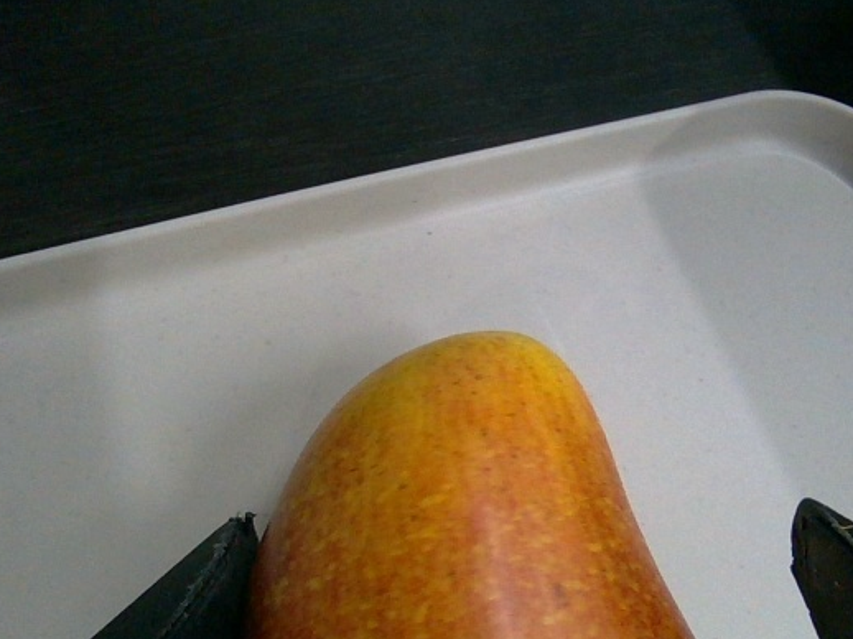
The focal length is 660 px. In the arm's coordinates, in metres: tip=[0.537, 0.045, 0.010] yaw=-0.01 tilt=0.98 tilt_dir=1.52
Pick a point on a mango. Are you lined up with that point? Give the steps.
Mango: pixel (483, 573)
Where the gripper would land, going straight down: (521, 523)
Gap right in the image ≈ -0.008 m
Gap up in the image ≈ -0.010 m
Image right, in the arm's axes = (cos(yaw), sin(yaw)) = (cos(-0.01), sin(-0.01)) = (1.000, -0.010)
Image up, in the arm's axes = (-sin(yaw), cos(yaw)) = (0.010, 1.000)
Move = gap right * image right + gap up * image up = -0.008 * (1.000, -0.010) + (-0.010) * (0.010, 1.000) = (-0.008, -0.010) m
Goal = tip + move = (0.537, 0.045) + (-0.008, -0.010) = (0.529, 0.035) m
Length of the move = sqrt((-0.008)^2 + (-0.010)^2) = 0.013 m
Lined up (within 0.02 m)? 0.013 < 0.02, so yes
